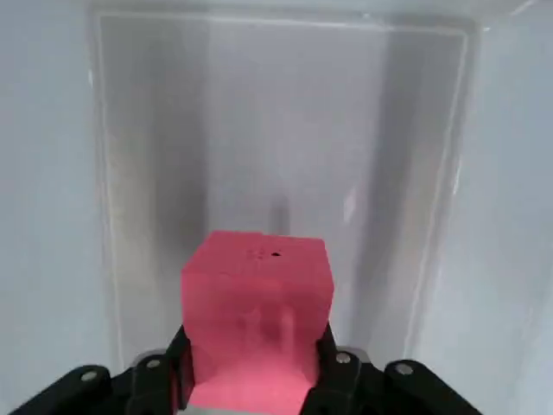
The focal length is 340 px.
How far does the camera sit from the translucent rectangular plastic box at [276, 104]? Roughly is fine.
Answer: 8 inches.
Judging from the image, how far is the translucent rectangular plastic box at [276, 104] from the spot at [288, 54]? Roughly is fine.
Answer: 1 inch.
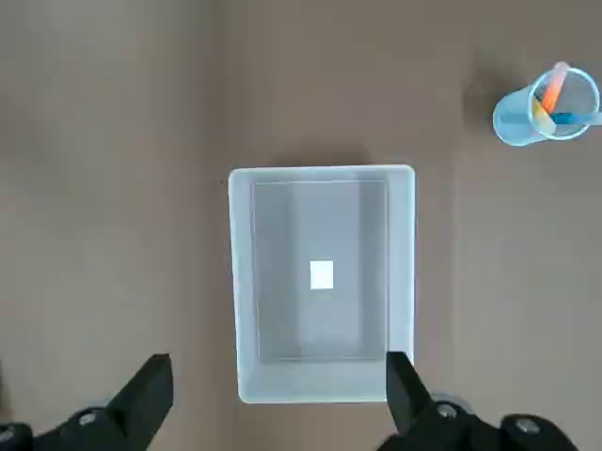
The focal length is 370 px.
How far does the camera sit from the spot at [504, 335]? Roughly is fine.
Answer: 23 inches.
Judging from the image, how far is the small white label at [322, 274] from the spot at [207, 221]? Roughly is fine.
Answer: 8 inches.
